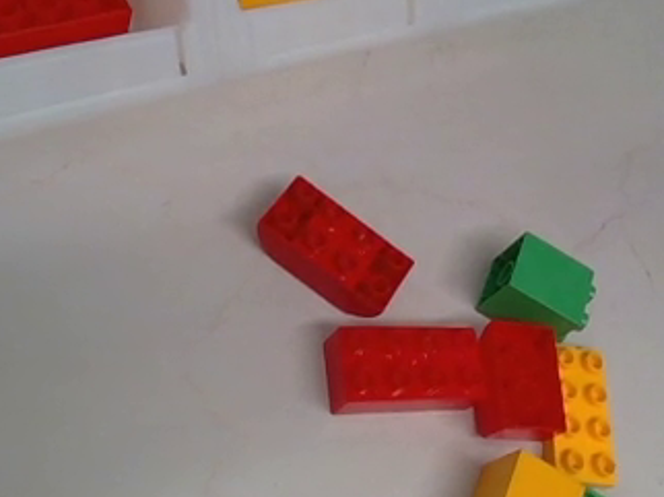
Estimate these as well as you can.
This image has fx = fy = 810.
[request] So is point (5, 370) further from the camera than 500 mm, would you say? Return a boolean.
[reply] False
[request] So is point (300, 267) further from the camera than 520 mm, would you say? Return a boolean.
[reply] False
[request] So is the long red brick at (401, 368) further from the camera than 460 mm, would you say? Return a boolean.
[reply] False
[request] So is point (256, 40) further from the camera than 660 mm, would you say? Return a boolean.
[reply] False
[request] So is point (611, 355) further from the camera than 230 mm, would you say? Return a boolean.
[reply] True
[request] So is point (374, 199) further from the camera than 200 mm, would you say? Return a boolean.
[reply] True
